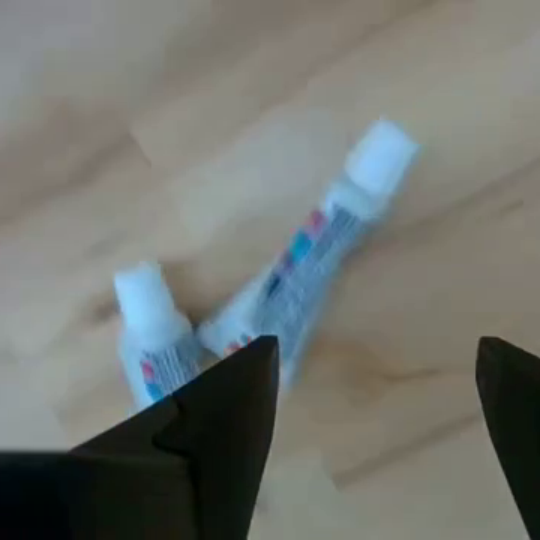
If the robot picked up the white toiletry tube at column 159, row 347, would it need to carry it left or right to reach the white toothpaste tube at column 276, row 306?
Right
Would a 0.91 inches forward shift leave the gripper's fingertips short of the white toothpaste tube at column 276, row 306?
Yep
